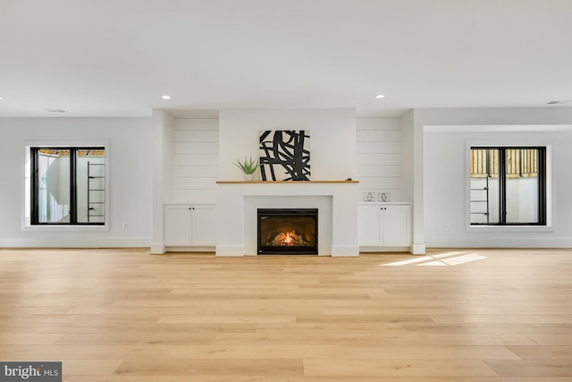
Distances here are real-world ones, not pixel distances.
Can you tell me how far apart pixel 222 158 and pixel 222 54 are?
2.67 meters

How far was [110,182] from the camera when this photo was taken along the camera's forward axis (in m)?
6.68

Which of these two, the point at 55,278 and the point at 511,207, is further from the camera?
the point at 511,207

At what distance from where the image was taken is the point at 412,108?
19.5ft

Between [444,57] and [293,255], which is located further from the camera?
[293,255]

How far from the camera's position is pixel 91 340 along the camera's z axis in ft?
7.80

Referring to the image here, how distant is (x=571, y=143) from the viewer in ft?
21.7

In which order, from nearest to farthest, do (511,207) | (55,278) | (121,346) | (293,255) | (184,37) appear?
(121,346) < (184,37) < (55,278) < (293,255) < (511,207)

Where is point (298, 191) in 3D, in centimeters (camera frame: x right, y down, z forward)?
(22, 1, 575)

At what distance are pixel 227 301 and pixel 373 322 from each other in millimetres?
1356

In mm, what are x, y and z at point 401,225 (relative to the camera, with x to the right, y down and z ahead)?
(2009, 605, 5949)

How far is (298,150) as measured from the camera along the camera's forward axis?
6.00 m

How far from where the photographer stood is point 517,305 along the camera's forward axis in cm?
313

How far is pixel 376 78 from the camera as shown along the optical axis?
434 cm

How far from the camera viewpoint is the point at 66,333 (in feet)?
8.22

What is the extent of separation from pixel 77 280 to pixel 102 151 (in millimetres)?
3513

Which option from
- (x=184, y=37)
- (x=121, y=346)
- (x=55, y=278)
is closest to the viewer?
(x=121, y=346)

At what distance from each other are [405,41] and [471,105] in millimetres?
3162

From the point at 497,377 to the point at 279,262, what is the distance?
3.51 meters

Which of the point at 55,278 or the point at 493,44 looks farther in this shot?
the point at 55,278

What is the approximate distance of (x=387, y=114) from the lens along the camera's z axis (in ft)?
20.8

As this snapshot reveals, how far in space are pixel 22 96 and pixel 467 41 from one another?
5937 millimetres

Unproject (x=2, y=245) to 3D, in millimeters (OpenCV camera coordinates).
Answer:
(-5502, 1057, 6645)
